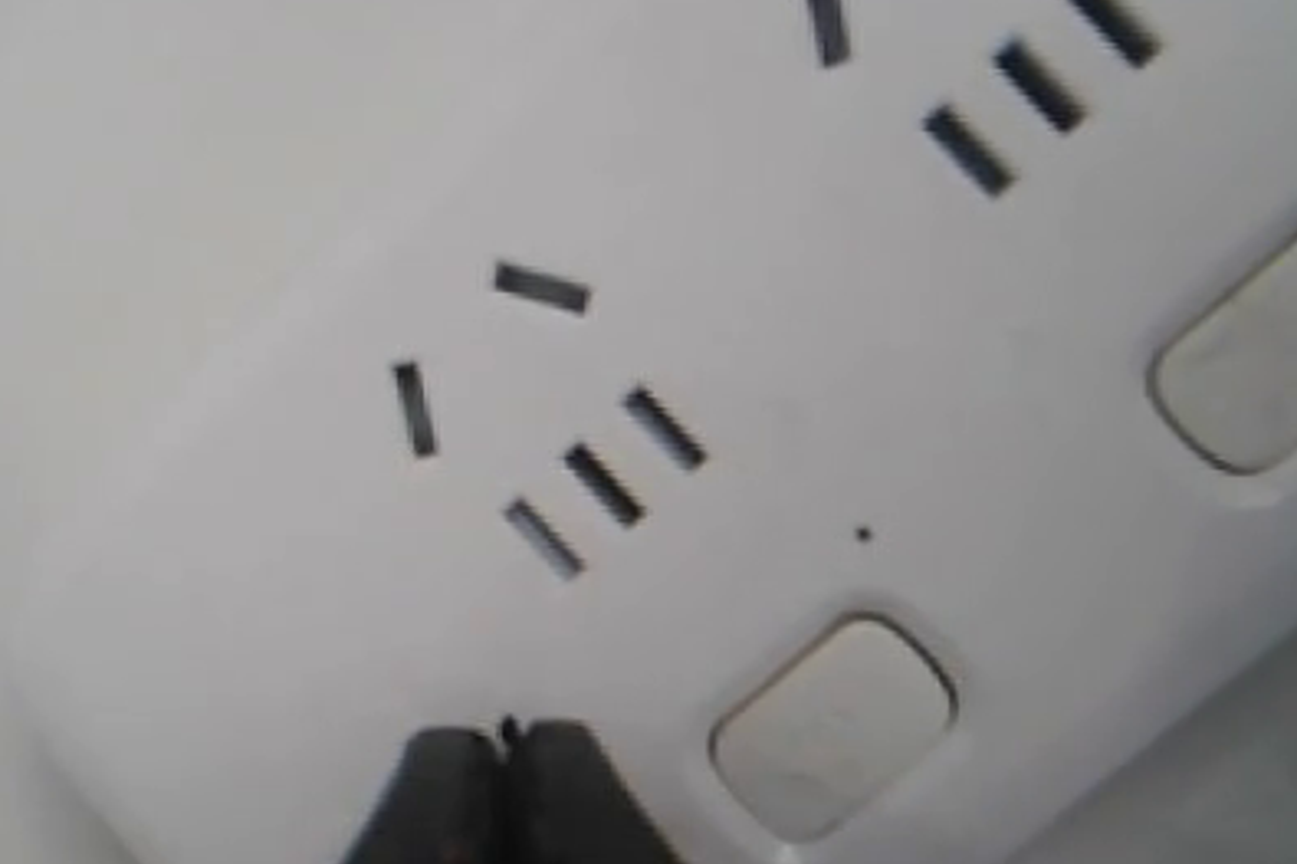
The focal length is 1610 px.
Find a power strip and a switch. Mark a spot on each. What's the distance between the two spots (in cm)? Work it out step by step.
Power strip: at (980, 261), depth: about 11.0 cm
Switch: at (865, 704), depth: about 11.6 cm
Offset across the image: about 3.2 cm
Depth offset = 11.6 - 11.0 = 0.6 cm
Distance = sqrt(offset across the image^2 + depth offset^2) = sqrt(3.2^2 + 0.6^2) = 3.3 cm
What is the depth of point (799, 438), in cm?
11.4
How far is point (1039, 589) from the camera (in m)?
0.113
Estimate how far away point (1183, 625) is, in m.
0.112
